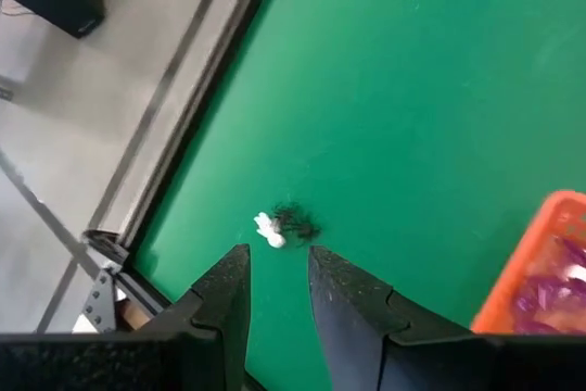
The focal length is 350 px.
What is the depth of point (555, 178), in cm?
23.6
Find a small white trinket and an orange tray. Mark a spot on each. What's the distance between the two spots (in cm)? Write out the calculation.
Small white trinket: pixel (268, 226), depth ~ 32.6 cm
Orange tray: pixel (562, 221), depth ~ 20.6 cm
Gap across the image ~ 16.8 cm
Depth gap = 32.6 - 20.6 = 12.0 cm
Distance = sqrt(gap across the image**2 + depth gap**2) = sqrt(16.8**2 + 12.0**2) = 20.6 cm
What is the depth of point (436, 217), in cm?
26.7
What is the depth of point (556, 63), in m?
0.247
